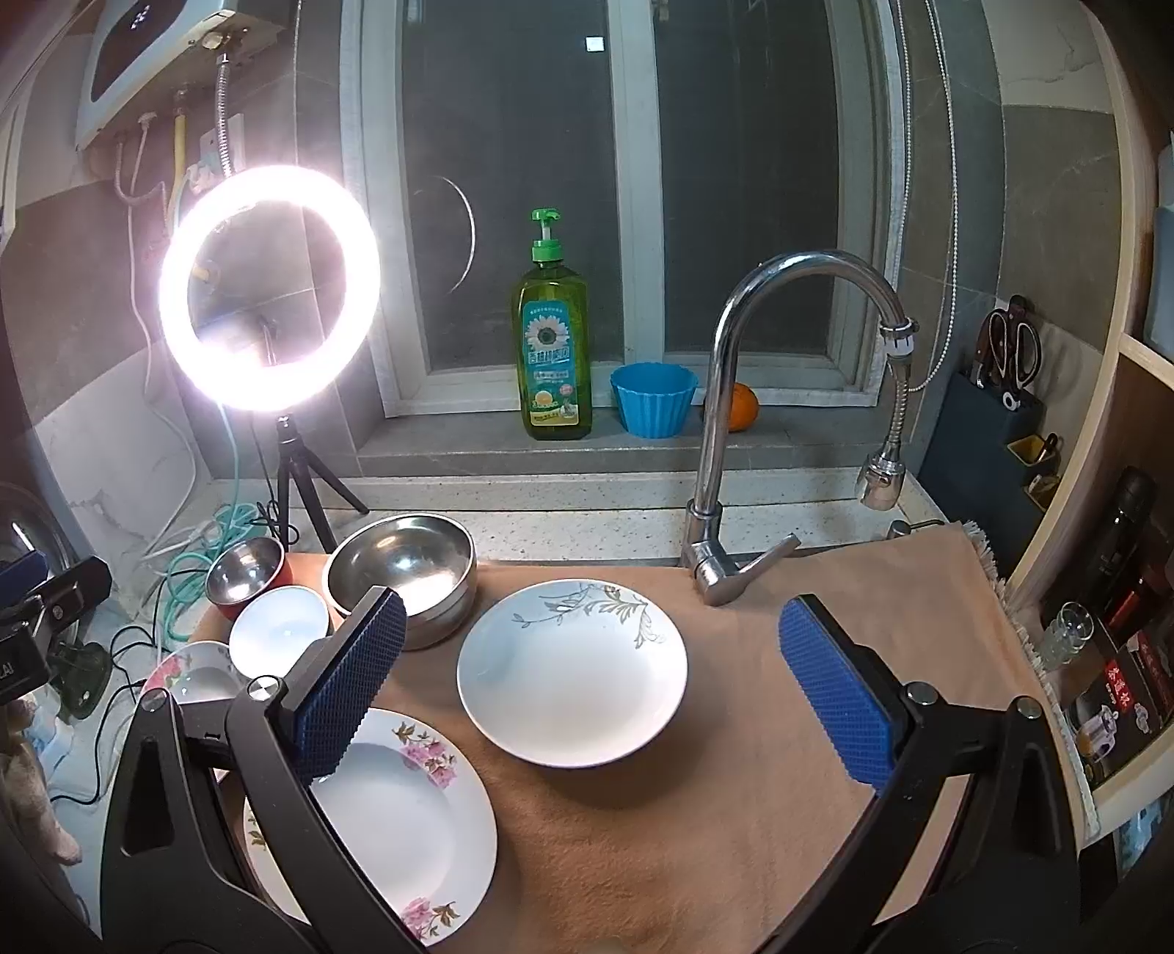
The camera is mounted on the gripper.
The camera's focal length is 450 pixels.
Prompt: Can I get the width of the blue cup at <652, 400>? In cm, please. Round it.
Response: 10 centimetres.

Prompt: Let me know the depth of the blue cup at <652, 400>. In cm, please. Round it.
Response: 53 centimetres.

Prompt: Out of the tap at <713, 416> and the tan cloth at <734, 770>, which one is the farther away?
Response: The tap.

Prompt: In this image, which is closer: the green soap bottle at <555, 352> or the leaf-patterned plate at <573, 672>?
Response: The leaf-patterned plate.

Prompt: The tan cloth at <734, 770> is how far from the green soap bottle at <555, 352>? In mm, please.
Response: 456 millimetres.

